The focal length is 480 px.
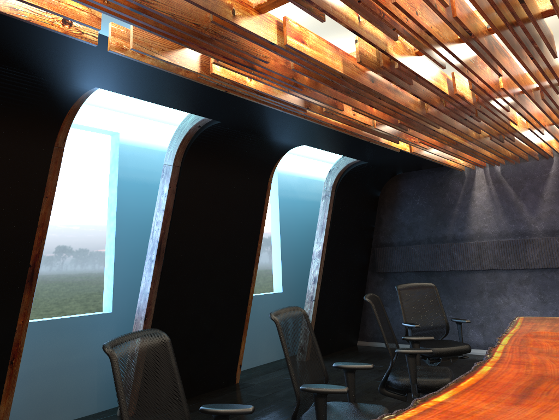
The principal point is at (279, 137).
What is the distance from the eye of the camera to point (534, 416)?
2.16 m

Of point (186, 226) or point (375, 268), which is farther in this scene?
point (375, 268)

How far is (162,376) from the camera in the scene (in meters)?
2.44

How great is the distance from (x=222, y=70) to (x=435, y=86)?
1.78 m

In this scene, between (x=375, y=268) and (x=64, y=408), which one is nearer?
(x=64, y=408)

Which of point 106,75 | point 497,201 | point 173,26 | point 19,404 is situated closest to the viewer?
point 173,26

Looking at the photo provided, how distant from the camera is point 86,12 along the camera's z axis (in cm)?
278

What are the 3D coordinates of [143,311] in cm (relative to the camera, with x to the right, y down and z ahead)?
(-149, 191, 526)

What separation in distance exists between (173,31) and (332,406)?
8.82ft

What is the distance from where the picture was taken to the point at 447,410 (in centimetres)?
230

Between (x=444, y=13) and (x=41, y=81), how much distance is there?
121 inches

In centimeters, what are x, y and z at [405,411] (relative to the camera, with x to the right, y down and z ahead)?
(61, 132, 231)

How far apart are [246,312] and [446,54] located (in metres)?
4.52

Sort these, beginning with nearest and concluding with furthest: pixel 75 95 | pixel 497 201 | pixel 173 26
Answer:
pixel 173 26 → pixel 75 95 → pixel 497 201

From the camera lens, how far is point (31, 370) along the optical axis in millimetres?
4928

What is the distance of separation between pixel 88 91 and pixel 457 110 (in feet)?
11.6

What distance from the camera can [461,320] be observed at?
217 inches

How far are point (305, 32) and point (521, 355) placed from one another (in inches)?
109

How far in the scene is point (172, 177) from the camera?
5393 mm

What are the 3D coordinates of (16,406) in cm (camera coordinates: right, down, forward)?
(-262, 266, 476)

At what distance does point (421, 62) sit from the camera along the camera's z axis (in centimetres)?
384

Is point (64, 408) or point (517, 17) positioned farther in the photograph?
point (64, 408)

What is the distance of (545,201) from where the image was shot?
7.39m
